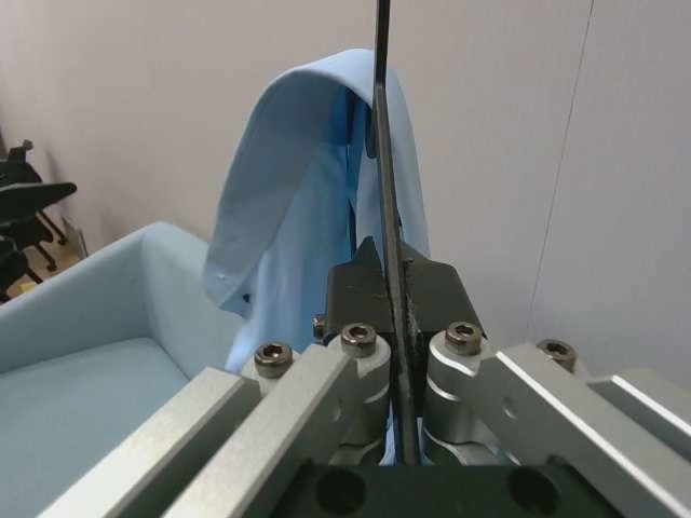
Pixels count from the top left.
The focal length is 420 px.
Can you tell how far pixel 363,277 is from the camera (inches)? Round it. 6 in
